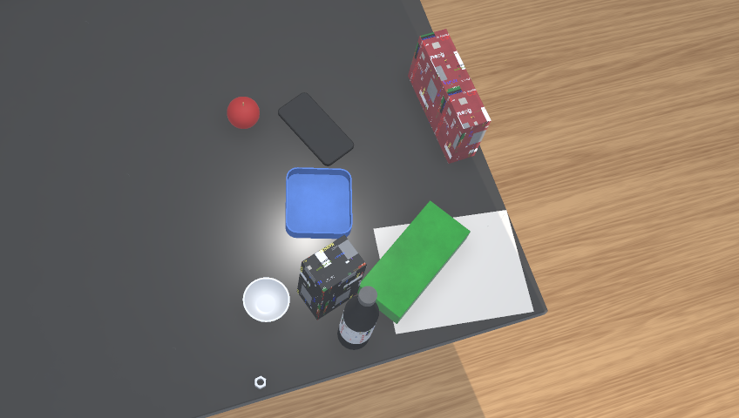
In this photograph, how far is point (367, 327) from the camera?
5.471 ft

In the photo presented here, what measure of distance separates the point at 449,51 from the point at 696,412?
1.225 meters

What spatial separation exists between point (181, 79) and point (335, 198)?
39.7 centimetres

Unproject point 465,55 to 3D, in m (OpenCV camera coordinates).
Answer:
(0.279, -0.445, 2.840)

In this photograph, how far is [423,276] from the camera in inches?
71.63

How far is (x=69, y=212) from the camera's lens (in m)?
1.832

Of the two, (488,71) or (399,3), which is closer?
(399,3)

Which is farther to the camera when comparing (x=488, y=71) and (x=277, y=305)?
(x=488, y=71)

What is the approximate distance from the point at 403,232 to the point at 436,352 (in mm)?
712

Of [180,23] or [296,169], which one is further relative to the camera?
[180,23]

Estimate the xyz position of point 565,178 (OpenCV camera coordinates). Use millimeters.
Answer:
(542, -83, 2718)

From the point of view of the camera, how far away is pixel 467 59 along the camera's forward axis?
283.5 centimetres

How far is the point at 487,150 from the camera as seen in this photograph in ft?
8.941

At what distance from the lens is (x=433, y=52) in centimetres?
188.6

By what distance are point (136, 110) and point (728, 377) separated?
5.399 ft

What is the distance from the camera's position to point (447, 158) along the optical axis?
1960 millimetres

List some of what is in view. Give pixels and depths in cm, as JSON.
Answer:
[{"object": "box", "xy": [330, 277], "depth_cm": 166.8}]

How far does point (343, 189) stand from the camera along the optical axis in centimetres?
191.3
